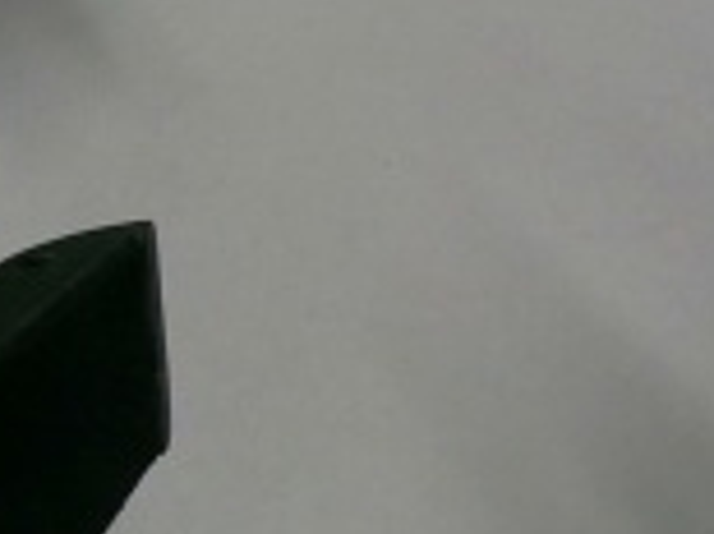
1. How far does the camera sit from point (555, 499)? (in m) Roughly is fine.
~0.19 m
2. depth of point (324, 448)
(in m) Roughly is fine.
~0.22 m
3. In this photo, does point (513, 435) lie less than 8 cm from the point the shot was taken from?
Nope
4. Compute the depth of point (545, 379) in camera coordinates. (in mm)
~205 mm
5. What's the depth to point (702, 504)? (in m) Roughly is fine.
~0.18 m
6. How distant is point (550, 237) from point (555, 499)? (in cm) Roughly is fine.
~6 cm
